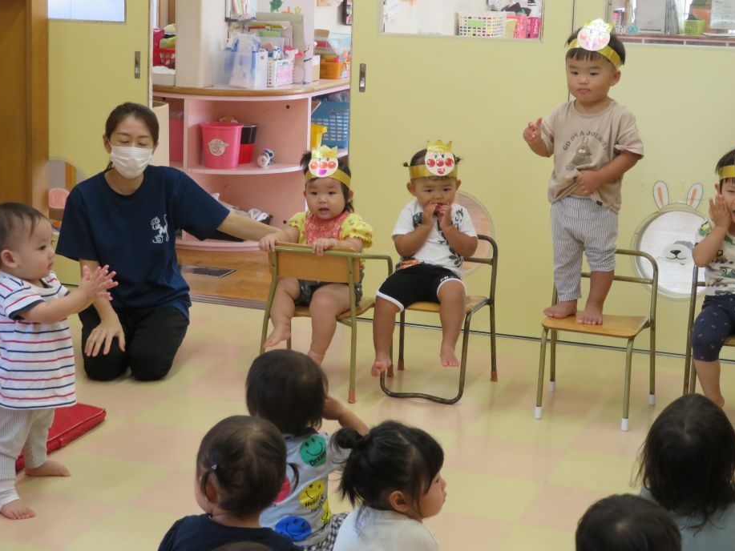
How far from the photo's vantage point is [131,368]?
170 inches

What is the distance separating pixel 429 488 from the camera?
208 cm

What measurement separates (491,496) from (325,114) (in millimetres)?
4961

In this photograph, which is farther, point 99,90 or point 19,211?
point 99,90

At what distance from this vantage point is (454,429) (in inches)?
152

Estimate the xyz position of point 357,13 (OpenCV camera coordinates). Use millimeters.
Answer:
(-45, -1224, 4996)

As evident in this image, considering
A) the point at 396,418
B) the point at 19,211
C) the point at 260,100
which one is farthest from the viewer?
the point at 260,100

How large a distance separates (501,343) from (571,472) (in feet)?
4.95

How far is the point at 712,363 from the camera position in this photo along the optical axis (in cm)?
387

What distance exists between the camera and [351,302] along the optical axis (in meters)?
4.08

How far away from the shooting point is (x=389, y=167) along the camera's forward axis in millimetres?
5059

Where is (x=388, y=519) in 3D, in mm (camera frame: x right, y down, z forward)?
(40, 466, 2047)

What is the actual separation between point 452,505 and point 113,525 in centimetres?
100

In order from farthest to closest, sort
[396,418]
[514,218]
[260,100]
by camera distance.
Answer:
[260,100]
[514,218]
[396,418]

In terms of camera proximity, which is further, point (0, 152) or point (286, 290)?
point (0, 152)

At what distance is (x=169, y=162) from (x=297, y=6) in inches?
72.2

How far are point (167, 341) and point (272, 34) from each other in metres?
3.06

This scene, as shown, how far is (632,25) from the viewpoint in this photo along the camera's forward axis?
15.2 feet

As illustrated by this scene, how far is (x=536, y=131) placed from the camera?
4234mm

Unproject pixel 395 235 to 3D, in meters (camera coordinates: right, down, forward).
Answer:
(0.11, -0.16, 4.36)

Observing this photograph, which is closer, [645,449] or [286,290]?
[645,449]

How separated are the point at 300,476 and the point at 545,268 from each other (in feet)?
8.96

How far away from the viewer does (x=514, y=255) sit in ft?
16.2
